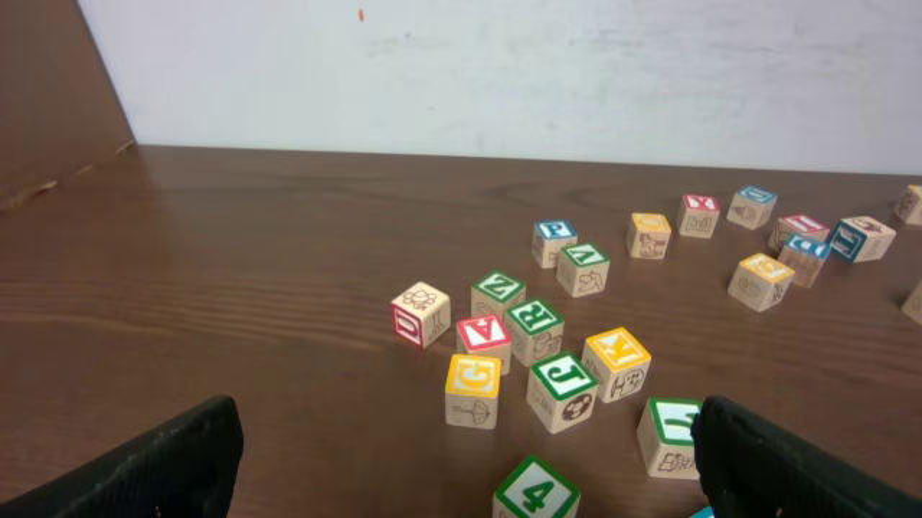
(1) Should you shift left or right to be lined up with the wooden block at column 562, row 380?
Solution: Looks like right.
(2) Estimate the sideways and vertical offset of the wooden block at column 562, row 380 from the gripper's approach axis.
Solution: Go 5.7 cm to the right and 10.9 cm down.
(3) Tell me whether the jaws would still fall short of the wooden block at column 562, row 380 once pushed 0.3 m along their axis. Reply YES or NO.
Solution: NO
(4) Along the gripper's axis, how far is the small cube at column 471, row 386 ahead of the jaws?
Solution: The small cube at column 471, row 386 is 13.5 cm ahead.
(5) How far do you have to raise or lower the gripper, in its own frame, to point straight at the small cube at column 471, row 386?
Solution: The up/down offset of the small cube at column 471, row 386 from the tool axis, in the gripper's frame, is 10.9 cm down.
